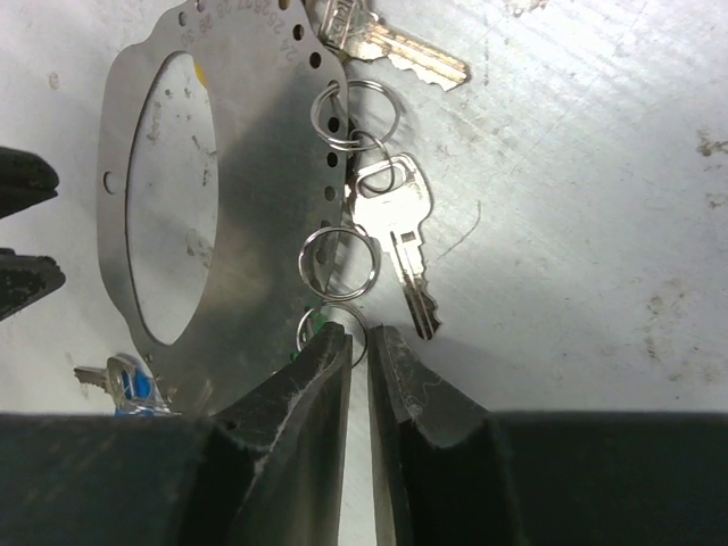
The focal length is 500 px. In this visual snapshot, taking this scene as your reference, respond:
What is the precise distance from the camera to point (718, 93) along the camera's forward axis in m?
0.099

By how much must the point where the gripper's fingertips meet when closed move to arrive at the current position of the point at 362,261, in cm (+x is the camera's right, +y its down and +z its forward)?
(0.2, -2.2, 0.0)

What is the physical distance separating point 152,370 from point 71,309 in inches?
2.33

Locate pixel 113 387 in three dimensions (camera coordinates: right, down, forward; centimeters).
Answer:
(-11.7, 5.3, 23.0)

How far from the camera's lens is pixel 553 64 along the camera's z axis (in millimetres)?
112

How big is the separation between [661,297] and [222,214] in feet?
0.442

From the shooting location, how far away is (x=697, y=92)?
101mm

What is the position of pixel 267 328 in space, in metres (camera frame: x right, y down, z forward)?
(-0.033, 0.019, 0.172)

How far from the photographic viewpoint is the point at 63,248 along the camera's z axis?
0.227 m

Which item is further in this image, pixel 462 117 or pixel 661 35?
pixel 462 117

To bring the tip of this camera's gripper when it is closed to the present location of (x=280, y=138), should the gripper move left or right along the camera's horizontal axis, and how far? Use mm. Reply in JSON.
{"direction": "left", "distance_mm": 24}

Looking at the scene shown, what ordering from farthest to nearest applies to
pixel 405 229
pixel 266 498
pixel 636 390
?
pixel 405 229 → pixel 636 390 → pixel 266 498

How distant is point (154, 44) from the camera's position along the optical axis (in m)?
0.170

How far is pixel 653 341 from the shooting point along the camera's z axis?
11.6cm

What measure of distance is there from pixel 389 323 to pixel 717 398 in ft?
0.276

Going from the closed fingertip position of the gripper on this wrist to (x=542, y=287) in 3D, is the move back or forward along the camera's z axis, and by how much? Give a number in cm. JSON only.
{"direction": "back", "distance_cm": 2.4}

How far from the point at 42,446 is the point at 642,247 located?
0.118 meters

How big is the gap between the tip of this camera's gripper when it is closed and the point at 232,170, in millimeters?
69

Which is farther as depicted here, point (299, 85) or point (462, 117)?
point (299, 85)

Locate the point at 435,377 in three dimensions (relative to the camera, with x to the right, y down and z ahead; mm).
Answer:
(14, 21, 97)

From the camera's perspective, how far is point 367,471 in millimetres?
169

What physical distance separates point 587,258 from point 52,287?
0.139 meters

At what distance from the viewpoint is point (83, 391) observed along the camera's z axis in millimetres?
248

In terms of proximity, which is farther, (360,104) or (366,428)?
(366,428)

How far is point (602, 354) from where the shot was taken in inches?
4.81

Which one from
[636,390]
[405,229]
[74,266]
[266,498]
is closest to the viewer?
[266,498]

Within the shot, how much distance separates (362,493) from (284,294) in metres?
0.075
